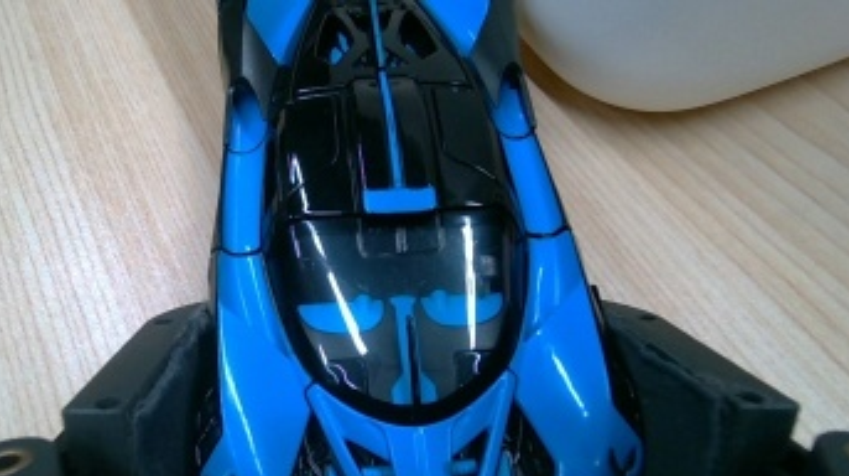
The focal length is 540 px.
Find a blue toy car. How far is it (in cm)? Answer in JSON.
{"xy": [419, 449], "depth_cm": 6.9}
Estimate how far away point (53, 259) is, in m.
0.12
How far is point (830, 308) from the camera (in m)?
0.12
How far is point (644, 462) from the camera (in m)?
0.07
